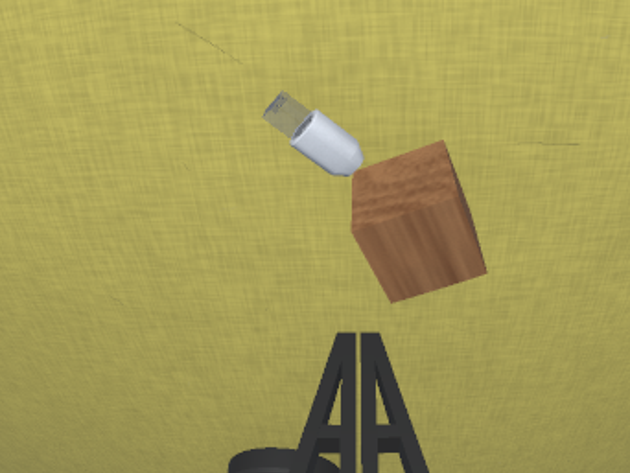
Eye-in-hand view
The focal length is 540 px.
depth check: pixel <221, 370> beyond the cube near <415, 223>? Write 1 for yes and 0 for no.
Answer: 1
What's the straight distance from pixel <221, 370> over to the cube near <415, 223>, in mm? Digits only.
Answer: 183
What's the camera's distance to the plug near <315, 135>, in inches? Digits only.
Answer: 7.9
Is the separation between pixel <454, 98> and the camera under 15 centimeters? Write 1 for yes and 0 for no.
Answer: 0
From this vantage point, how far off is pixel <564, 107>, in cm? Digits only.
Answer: 20.0
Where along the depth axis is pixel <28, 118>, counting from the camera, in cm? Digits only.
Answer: 22.1
